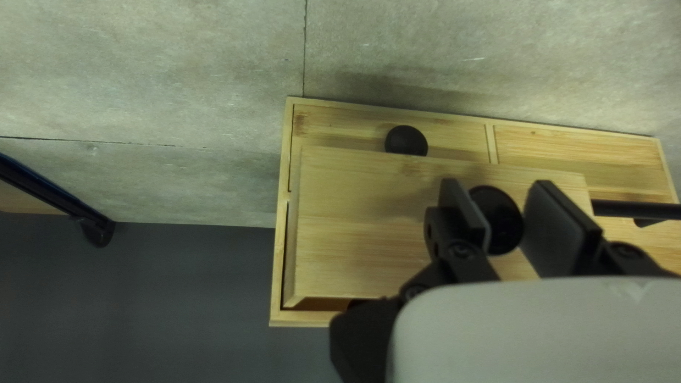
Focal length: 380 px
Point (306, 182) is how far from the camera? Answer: Roughly 18.1 centimetres
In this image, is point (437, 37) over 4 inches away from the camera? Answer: Yes
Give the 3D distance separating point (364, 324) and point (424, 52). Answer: Roughly 19.8 centimetres
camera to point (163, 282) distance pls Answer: Roughly 64.6 centimetres
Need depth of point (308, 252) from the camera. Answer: Roughly 16.9 centimetres
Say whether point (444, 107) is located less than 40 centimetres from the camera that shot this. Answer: Yes
